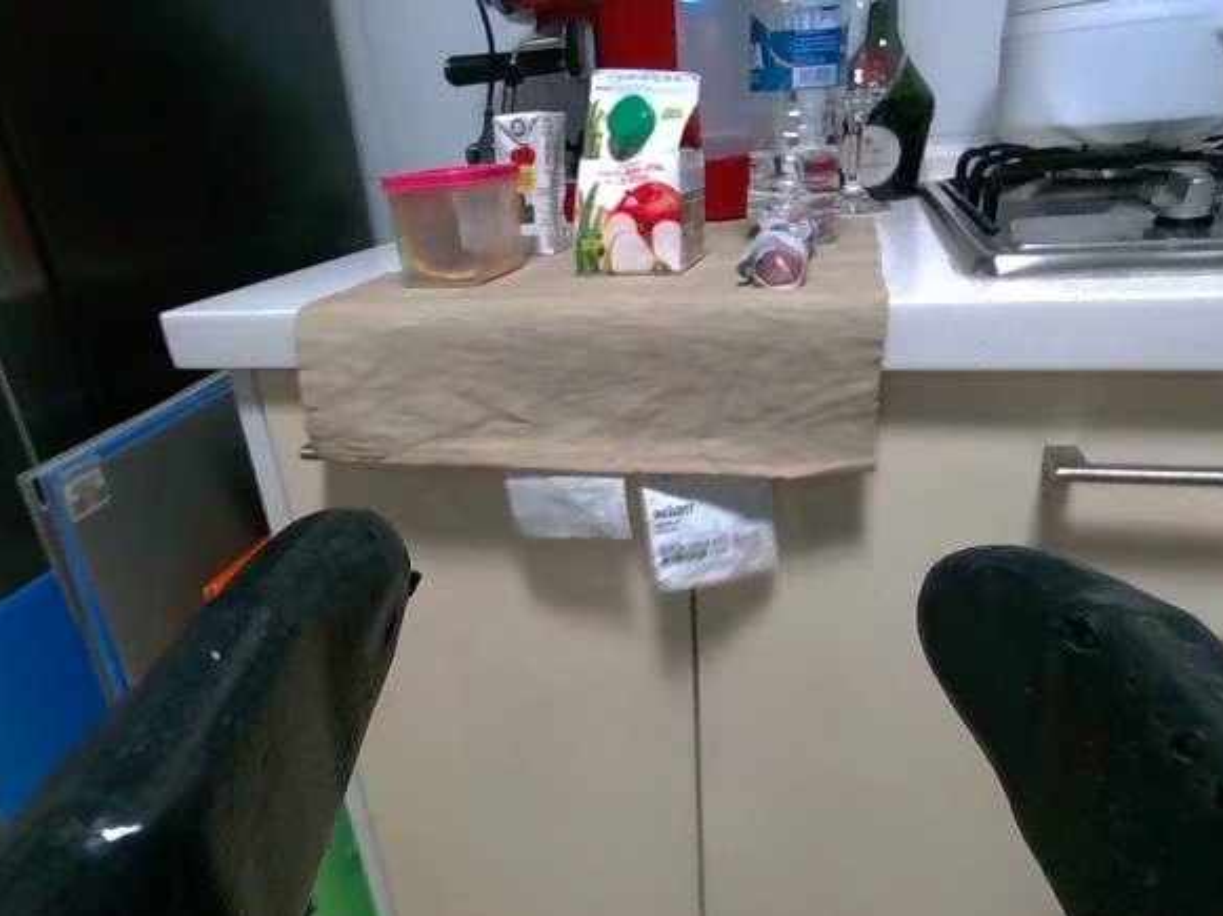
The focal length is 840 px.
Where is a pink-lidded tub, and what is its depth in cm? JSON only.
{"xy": [455, 217], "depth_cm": 49.7}
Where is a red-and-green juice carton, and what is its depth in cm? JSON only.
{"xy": [643, 167], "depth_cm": 49.0}
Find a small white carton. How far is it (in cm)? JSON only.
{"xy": [535, 167], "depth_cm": 59.7}
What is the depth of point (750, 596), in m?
0.52
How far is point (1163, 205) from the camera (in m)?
0.43
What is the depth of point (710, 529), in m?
0.48
